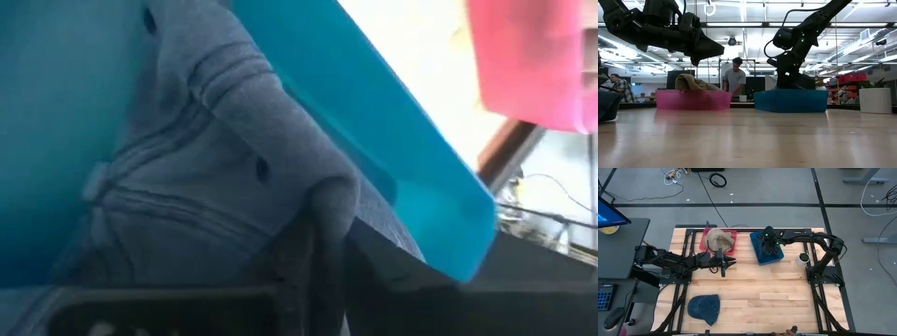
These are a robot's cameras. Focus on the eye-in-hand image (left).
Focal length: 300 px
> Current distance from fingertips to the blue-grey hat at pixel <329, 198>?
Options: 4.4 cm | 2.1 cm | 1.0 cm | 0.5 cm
2.1 cm
